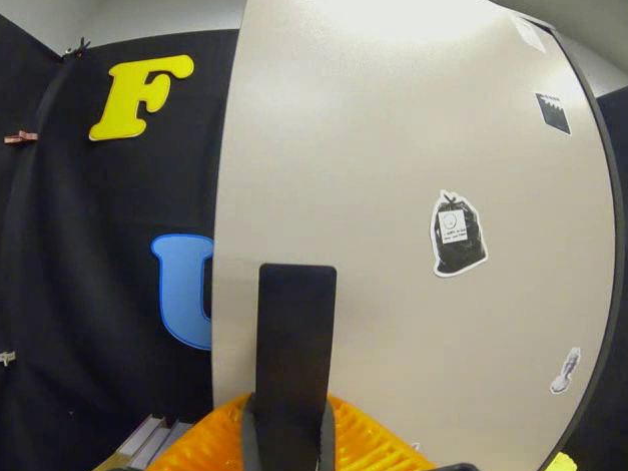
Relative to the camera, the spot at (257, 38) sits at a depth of 173 mm.
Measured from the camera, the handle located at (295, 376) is 120 mm away.
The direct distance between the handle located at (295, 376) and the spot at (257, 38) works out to 222 mm.
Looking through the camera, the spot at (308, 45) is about 175 mm away.
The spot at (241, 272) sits 157 mm from the camera.
